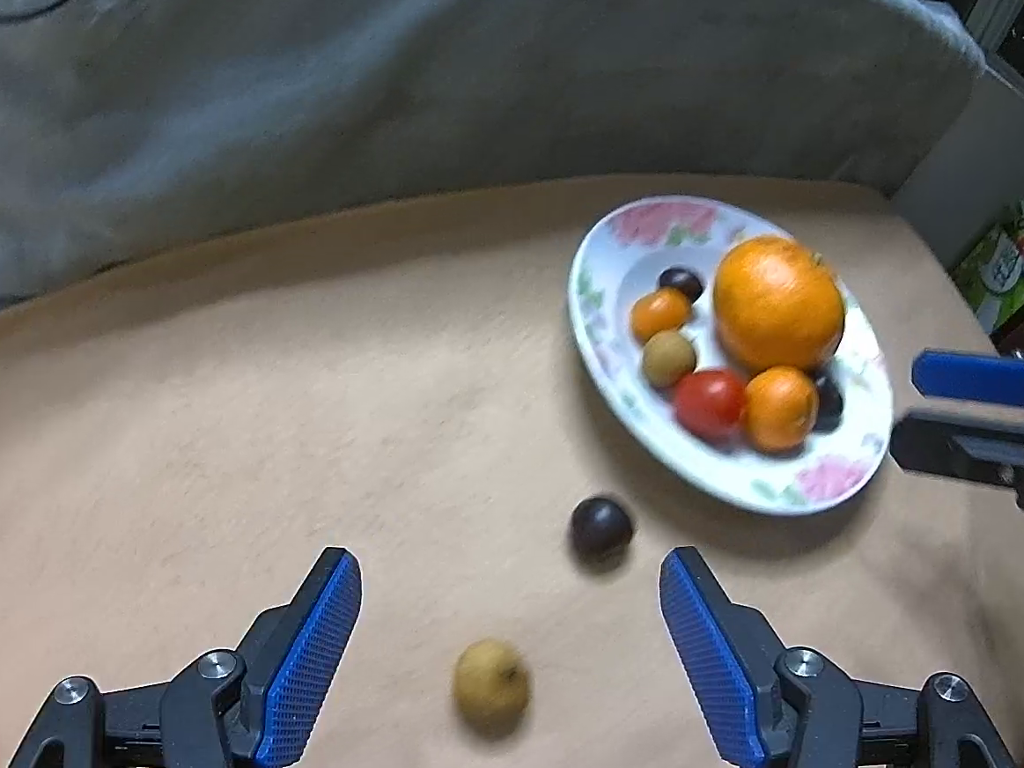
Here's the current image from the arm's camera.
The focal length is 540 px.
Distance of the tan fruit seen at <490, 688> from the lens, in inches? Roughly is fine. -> 6 in.
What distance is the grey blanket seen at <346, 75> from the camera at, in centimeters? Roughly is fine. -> 18 cm.
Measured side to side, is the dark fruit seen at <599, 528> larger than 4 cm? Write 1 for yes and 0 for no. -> 0
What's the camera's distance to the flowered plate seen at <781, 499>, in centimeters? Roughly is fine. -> 19 cm.
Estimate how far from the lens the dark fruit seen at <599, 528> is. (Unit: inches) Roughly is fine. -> 8 in.
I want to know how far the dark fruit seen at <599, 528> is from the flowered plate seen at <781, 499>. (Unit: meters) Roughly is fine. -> 0.08 m.
